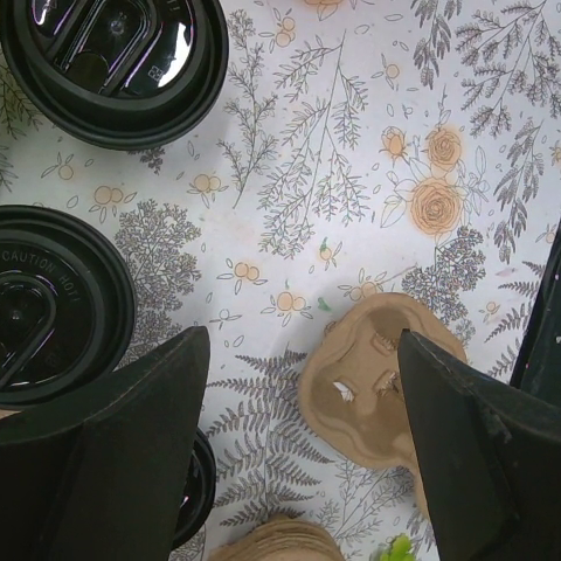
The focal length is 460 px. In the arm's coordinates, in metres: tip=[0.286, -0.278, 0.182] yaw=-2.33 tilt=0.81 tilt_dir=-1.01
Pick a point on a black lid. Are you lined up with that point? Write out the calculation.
Black lid: pixel (125, 73)
Where the gripper would land, going straight down: (246, 289)
Gap right in the picture ≈ -0.059 m
Gap up in the picture ≈ 0.097 m
Picture right, in the arm's axes = (cos(yaw), sin(yaw)) = (cos(-2.33), sin(-2.33)) = (-0.688, -0.725)
Picture up, in the arm's axes = (-sin(yaw), cos(yaw)) = (0.725, -0.688)
Move = gap right × picture right + gap up × picture up = -0.059 × (-0.688, -0.725) + 0.097 × (0.725, -0.688) = (0.111, -0.024) m
Goal = tip + move = (0.286, -0.278) + (0.111, -0.024) = (0.397, -0.302) m
Distance to move = √(0.111² + (-0.024)²) = 0.114 m
Lined up (within 0.02 m)? 0.114 ≥ 0.02, so no
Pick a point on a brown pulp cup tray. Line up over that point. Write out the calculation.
Brown pulp cup tray: pixel (352, 400)
Where the gripper would land, going straight down: (246, 289)
Gap right in the picture ≈ 0.076 m
Gap up in the picture ≈ -0.084 m
Picture right, in the arm's axes = (cos(yaw), sin(yaw)) = (cos(-2.33), sin(-2.33)) = (-0.688, -0.725)
Picture up, in the arm's axes = (-sin(yaw), cos(yaw)) = (0.725, -0.688)
Move = gap right × picture right + gap up × picture up = 0.076 × (-0.688, -0.725) + (-0.084) × (0.725, -0.688) = (-0.113, 0.003) m
Goal = tip + move = (0.286, -0.278) + (-0.113, 0.003) = (0.173, -0.275) m
Distance to move = √((-0.113)² + 0.003²) = 0.113 m
Already lined up (within 0.02 m)? 0.113 ≥ 0.02, so no
